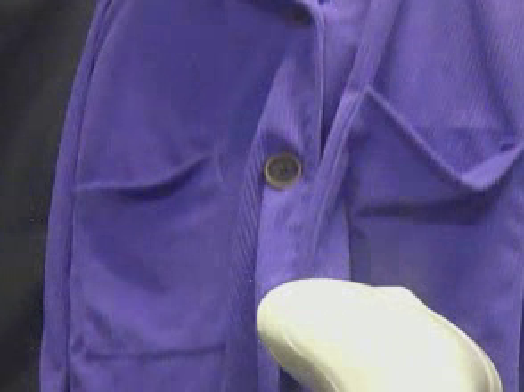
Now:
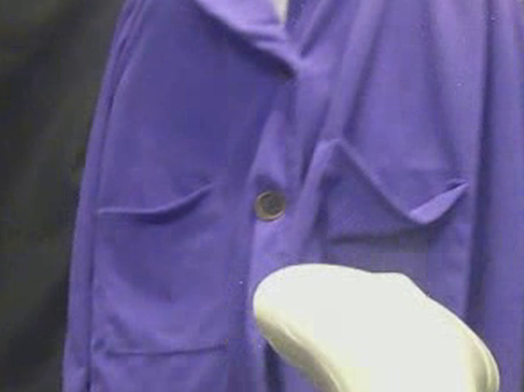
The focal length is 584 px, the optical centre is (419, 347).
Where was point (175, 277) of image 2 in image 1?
[167, 262]
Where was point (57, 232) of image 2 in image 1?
[42, 224]
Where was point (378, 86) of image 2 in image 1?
[413, 33]
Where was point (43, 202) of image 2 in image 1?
[26, 192]
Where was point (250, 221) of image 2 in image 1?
[257, 191]
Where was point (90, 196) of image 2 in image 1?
[67, 171]
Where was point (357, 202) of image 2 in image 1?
[393, 164]
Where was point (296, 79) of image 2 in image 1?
[314, 26]
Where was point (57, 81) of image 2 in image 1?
[42, 63]
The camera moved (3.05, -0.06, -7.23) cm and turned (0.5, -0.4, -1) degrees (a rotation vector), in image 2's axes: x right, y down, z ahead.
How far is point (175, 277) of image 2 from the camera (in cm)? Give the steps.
Match in image 1: (167, 262)
Lens distortion: too large to triangulate
Estimated depth ≈ 42.6 cm
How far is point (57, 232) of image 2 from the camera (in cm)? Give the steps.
Match in image 1: (42, 224)
Lens distortion: too large to triangulate
Estimated depth ≈ 84.7 cm
